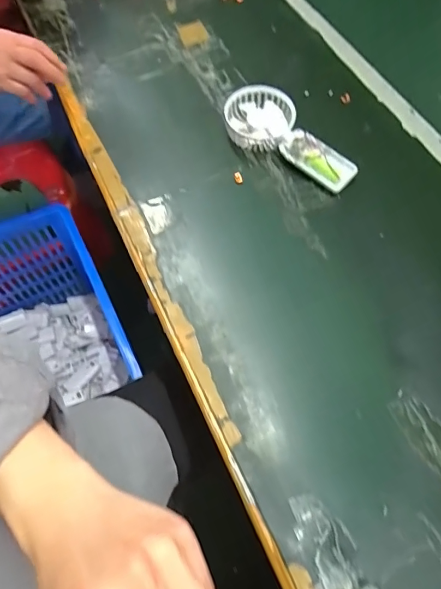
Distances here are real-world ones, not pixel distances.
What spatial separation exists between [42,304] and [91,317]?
0.138 meters

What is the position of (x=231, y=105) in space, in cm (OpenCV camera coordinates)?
(1.5, -24.6, 55.3)

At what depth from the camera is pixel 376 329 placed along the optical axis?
485mm

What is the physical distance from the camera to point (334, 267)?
496 millimetres

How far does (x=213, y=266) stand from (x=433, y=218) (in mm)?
259

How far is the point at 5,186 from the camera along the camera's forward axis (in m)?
1.299

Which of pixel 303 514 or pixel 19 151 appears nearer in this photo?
pixel 303 514

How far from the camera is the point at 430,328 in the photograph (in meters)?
0.479

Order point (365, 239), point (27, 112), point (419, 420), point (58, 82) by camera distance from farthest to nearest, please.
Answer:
point (27, 112), point (58, 82), point (365, 239), point (419, 420)

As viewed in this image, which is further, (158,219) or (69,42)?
(69,42)

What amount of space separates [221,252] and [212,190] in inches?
3.16

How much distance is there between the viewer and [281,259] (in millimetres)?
506

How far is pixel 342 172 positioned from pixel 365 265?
12.2 cm

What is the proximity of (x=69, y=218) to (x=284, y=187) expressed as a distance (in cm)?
54.0

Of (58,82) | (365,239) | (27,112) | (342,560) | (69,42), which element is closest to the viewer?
(342,560)

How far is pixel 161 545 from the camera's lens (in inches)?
7.94

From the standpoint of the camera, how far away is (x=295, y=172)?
53.5 cm

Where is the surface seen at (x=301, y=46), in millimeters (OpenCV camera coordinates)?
(124, -378, 646)

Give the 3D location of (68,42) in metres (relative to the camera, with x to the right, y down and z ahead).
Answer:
(-0.236, -0.390, 0.658)

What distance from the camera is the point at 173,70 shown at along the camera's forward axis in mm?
627

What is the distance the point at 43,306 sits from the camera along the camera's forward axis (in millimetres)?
1115

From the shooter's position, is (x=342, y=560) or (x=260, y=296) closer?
(x=342, y=560)

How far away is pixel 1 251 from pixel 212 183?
60.4cm
